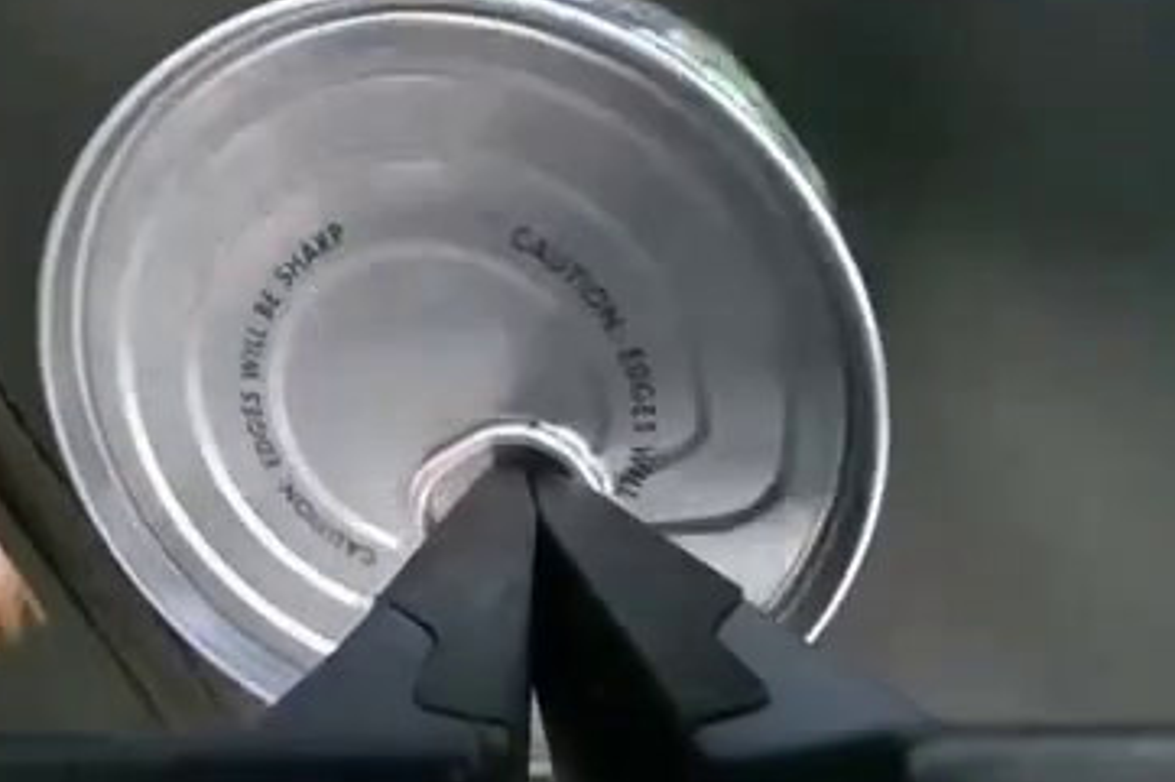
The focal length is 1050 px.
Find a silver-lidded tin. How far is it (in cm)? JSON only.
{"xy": [446, 232], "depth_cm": 10.3}
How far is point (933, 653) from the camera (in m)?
0.14
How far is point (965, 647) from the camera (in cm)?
13.5
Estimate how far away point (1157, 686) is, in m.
0.13
